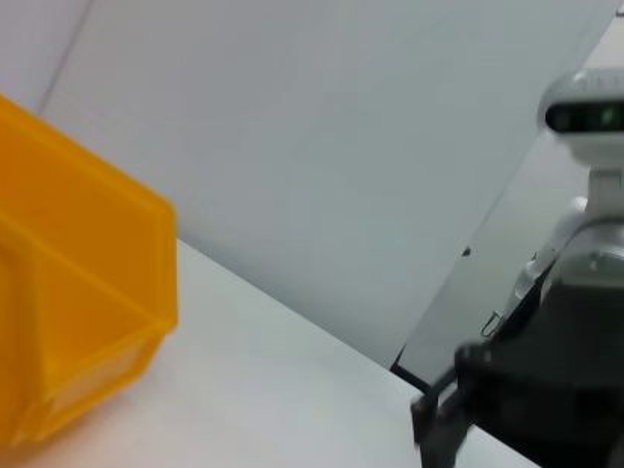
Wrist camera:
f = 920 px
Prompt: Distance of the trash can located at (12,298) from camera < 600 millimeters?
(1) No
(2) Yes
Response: 2

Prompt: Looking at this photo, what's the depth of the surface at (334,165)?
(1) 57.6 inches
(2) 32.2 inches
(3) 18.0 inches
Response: 2

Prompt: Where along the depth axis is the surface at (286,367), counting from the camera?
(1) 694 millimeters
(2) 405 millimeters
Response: 1

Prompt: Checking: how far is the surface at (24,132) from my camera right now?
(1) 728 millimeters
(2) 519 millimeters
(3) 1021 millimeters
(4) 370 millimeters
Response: 2

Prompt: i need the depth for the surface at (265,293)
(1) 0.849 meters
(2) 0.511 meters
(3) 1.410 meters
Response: 1

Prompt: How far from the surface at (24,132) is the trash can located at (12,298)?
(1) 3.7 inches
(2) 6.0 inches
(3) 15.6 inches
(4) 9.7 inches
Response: 2

